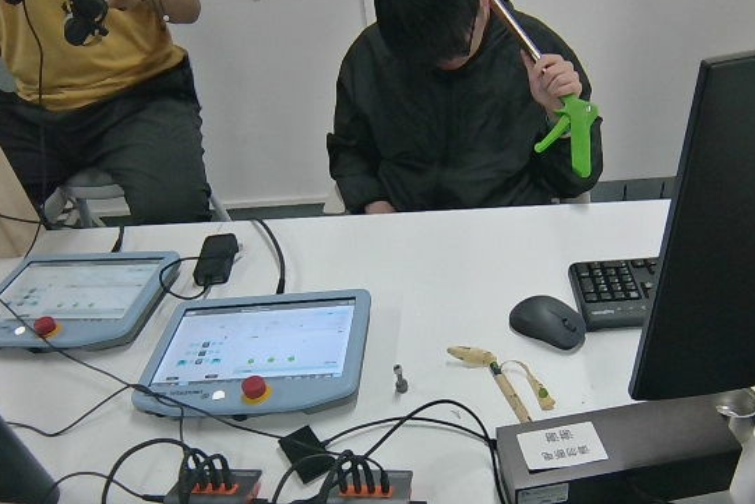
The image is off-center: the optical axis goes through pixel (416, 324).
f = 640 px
quick one: x, y, z of the mouse from the camera in cm? axes x forward, y left, z up.

(85.6, -16.9, 0.7)

